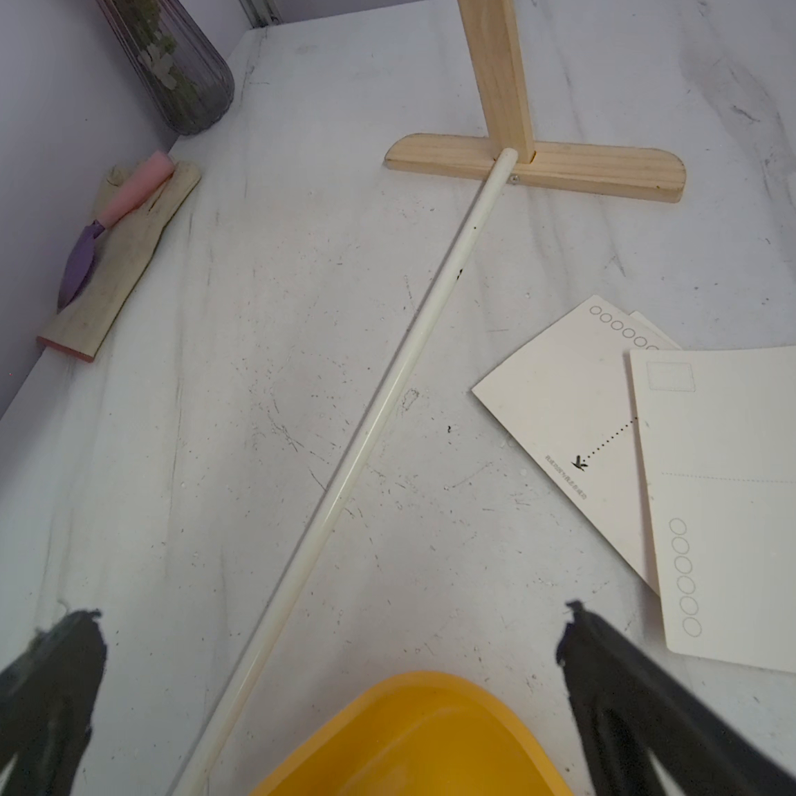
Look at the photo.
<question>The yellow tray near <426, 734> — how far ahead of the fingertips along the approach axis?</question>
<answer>6.9 centimeters</answer>
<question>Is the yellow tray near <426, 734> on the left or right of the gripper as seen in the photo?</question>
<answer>right</answer>
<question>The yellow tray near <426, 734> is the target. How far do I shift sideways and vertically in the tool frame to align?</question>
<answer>4.3 centimeters to the right / 16.5 centimeters down</answer>
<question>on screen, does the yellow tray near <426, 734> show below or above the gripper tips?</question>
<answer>below</answer>
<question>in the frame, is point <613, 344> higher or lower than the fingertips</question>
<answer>higher</answer>
